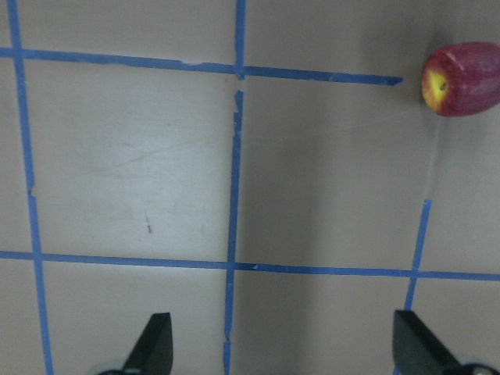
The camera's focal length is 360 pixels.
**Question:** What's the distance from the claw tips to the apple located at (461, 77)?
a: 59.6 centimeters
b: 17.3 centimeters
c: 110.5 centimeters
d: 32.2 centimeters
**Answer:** d: 32.2 centimeters

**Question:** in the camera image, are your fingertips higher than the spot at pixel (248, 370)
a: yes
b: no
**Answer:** a: yes

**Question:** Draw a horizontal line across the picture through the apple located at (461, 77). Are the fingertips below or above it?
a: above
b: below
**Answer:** b: below

